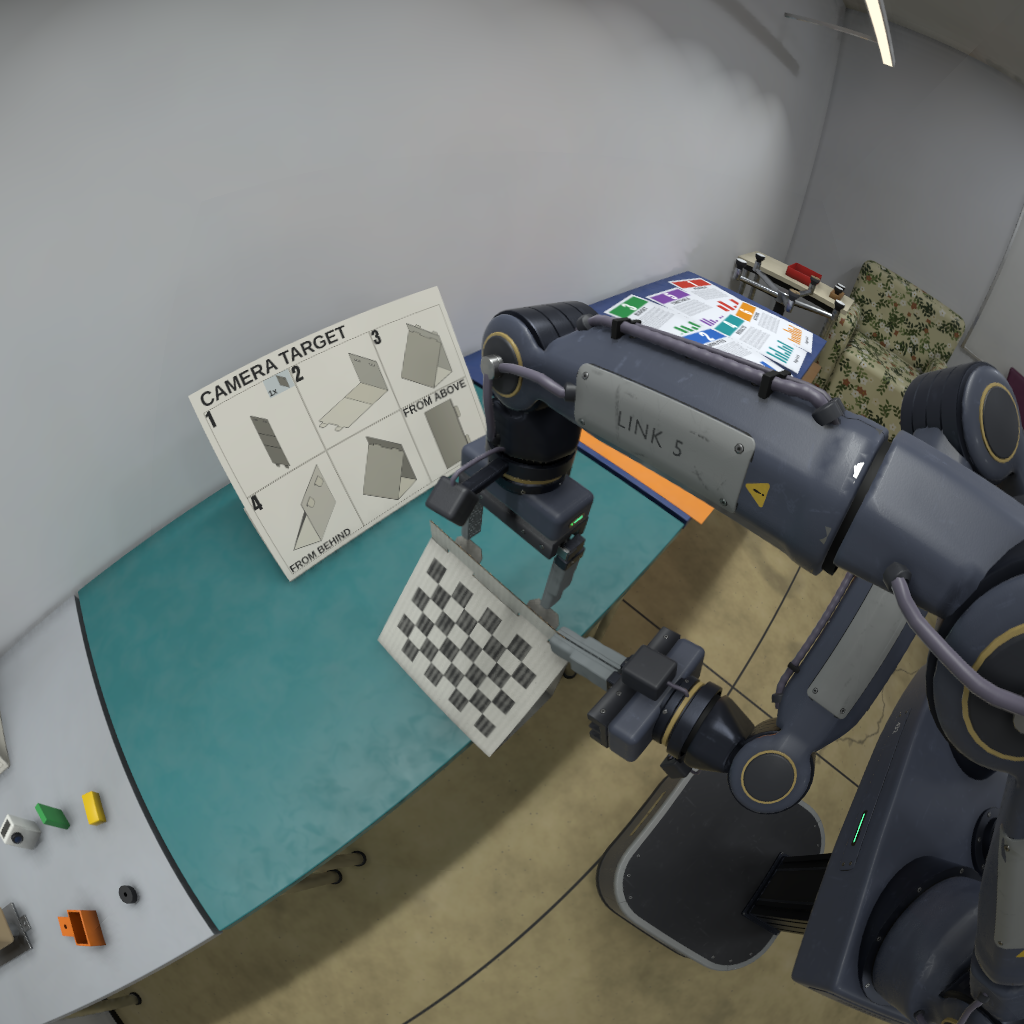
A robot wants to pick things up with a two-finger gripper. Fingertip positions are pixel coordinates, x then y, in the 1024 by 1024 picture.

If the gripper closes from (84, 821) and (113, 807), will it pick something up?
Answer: Yes

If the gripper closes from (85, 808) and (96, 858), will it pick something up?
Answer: No

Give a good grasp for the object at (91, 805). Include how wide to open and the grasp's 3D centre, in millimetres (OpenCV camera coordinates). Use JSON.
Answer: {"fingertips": [[92, 784], [103, 833]], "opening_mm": 75, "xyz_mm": [-567, 406, 346]}

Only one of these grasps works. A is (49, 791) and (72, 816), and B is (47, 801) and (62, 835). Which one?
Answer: B

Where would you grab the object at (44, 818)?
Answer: [[44, 801], [65, 835]]

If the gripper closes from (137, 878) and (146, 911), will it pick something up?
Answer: No

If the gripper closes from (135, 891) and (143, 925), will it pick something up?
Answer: No

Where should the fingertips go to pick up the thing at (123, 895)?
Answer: [[128, 878], [136, 911]]

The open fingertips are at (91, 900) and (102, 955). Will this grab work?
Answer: Yes

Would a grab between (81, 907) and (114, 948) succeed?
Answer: No

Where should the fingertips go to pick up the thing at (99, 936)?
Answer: [[91, 902], [104, 953]]

